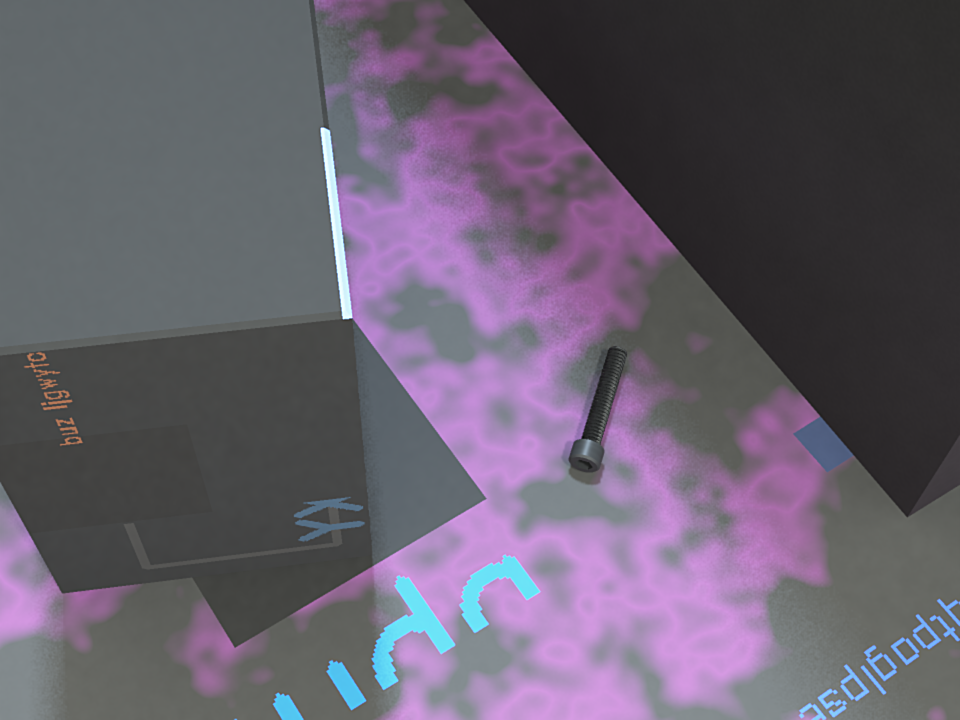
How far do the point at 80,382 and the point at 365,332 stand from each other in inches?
3.76

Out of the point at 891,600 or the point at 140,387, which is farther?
the point at 891,600

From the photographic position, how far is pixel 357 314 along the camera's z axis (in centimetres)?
29.2

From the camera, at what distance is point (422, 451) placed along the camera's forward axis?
27.5 centimetres

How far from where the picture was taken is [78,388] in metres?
0.20

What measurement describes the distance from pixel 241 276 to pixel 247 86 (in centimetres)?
3.5

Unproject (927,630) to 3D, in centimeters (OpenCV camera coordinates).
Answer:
(8.1, 4.9, 25.9)

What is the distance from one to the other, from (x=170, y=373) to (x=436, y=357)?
0.302 ft

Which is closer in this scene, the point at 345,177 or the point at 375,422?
the point at 375,422

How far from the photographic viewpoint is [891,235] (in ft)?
0.77

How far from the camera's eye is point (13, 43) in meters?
0.22

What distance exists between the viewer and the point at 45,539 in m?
0.24

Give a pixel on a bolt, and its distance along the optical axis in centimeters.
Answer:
(598,414), 27.5 centimeters

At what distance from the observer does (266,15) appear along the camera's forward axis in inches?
8.87

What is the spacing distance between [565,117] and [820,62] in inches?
3.82

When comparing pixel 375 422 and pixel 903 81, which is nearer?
pixel 903 81

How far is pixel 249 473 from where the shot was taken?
0.753 feet

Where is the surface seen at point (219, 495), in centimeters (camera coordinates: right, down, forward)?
(-4.3, 2.2, 23.4)
